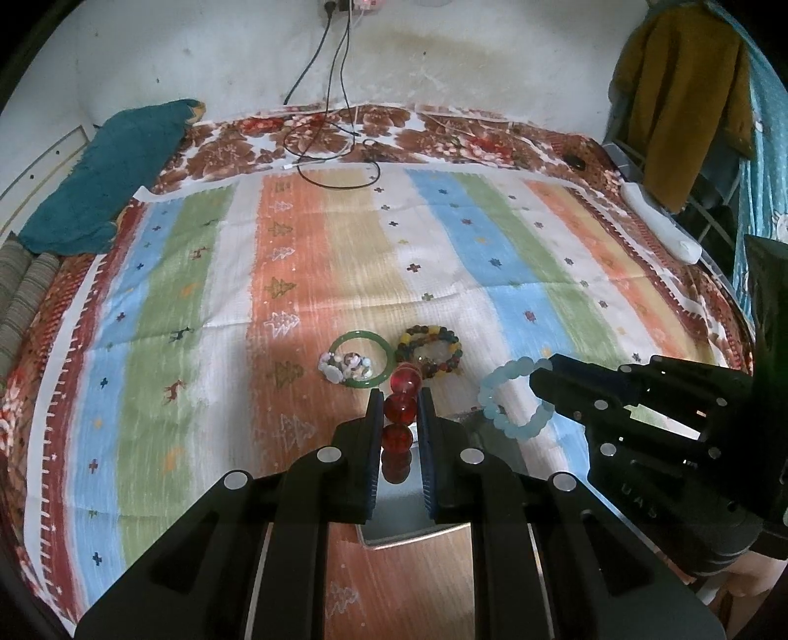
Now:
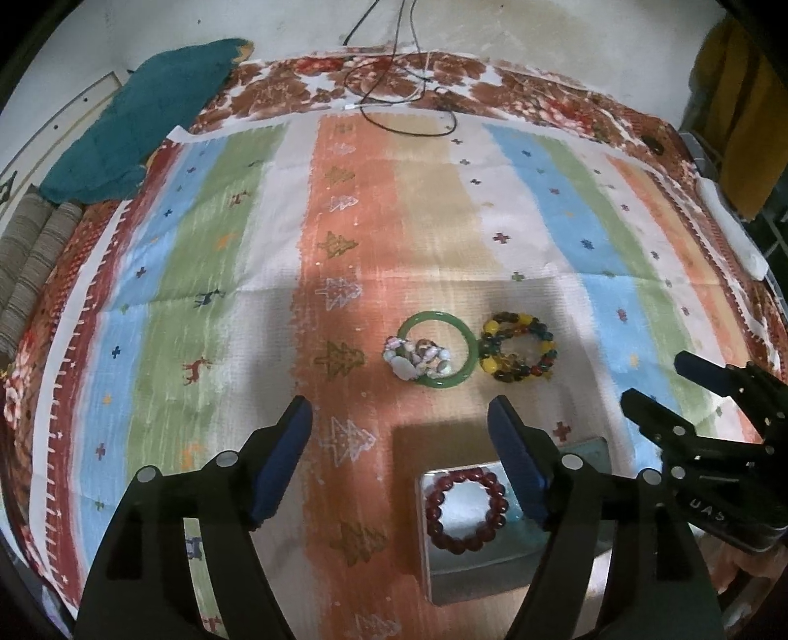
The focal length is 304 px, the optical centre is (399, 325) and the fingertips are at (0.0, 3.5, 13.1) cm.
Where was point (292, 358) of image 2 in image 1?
[249, 375]
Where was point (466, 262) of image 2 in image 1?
[382, 290]
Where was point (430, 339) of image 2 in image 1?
[355, 352]
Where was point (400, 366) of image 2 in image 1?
[331, 373]
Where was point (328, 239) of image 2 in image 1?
[272, 283]
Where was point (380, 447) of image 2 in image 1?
[319, 434]
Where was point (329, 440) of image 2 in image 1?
[279, 432]
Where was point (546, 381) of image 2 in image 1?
[456, 376]
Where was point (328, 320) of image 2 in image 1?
[275, 345]
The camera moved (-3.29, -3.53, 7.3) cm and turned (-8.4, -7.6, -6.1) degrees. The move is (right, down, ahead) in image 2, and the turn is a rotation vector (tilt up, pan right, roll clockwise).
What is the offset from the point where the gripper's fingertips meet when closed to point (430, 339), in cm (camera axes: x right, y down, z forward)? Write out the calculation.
Match in image 1: (355, 352)
Lens distortion: small
Corrected for the turn = (355, 352) rotated by (8.4, 7.6, 6.1) degrees = (395, 305)
Disparity in x = 395 - 430 = -35 px
Pixels from centre = 395 - 399 = -4 px
Depth = (focal length × move right - pixels from centre × move ahead) / disparity = (304 × (-3.29) - (-4) × 7.3) / (-35) = (-1000.16 - (-29.2)) / (-35) = -970.96 / (-35) = 27.7 cm
Right of the camera = (x - centre x) × depth / focal length = (430 - 399) × 27.7 / 304 = 2.8 cm
Down from the camera = (y - centre y) × depth / focal length = (339 - 325) × 27.7 / 304 = 1.3 cm
Offset = (right, down, depth) - fingertips = (2.8, 1.3, 27.7) - (0.0, 3.5, 13.1) = (2.8, -2.2, 14.6) cm
Would closing now pinch that exact spot? no
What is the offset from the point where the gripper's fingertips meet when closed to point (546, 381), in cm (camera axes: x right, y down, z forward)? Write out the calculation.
Match in image 1: (456, 376)
Lens distortion: too large to triangulate
Depth ≈ 26.1 cm
Right of the camera ≈ 14.0 cm
Down from the camera ≈ 5.4 cm
Offset = (right, down, depth) - fingertips = (14.0, 5.4, 26.1) - (0.0, 3.5, 13.1) = (14.0, 1.9, 13.0) cm
Would closing now pinch that exact spot? no
